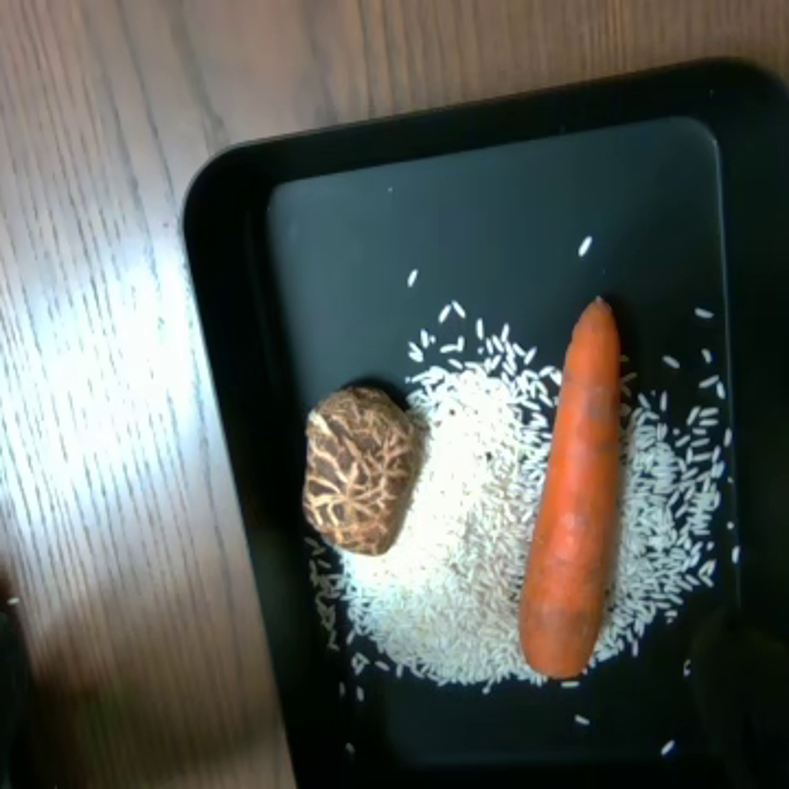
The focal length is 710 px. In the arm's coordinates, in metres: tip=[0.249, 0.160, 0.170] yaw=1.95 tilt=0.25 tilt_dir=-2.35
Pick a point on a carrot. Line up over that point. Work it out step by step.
Carrot: pixel (577, 524)
Where the gripper would land: (407, 382)
Gap right in the picture ≈ 0.061 m
Gap up in the picture ≈ -0.044 m
Picture right, in the arm's axes = (cos(yaw), sin(yaw)) = (cos(1.95), sin(1.95)) = (-0.370, 0.929)
Picture up, in the arm's axes = (-sin(yaw), cos(yaw)) = (-0.929, -0.370)
Move = gap right · picture right + gap up · picture up = 0.061 · (-0.370, 0.929) + (-0.044) · (-0.929, -0.370) = (0.018, 0.073) m
New position = tip + move = (0.249, 0.160) + (0.018, 0.073) = (0.267, 0.233) m
Distance to move = √(0.018² + 0.073²) = 0.075 m
Lined up before moving (within 0.02 m)? 0.075 ≥ 0.02, so no
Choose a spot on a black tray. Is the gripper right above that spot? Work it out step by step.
Black tray: pixel (649, 163)
Where the gripper would land: (407, 382)
Gap right in the picture ≈ 0.080 m
Gap up in the picture ≈ 0.078 m
Picture right, in the arm's axes = (cos(yaw), sin(yaw)) = (cos(1.95), sin(1.95)) = (-0.370, 0.929)
Picture up, in the arm's axes = (-sin(yaw), cos(yaw)) = (-0.929, -0.370)
Move = gap right · picture right + gap up · picture up = 0.080 · (-0.370, 0.929) + 0.078 · (-0.929, -0.370) = (-0.102, 0.045) m
New position = tip + move = (0.249, 0.160) + (-0.102, 0.045) = (0.147, 0.205) m
Distance to move = √((-0.102)² + 0.045²) = 0.111 m
Lined up (within 0.02 m)? 0.111 ≥ 0.02, so no
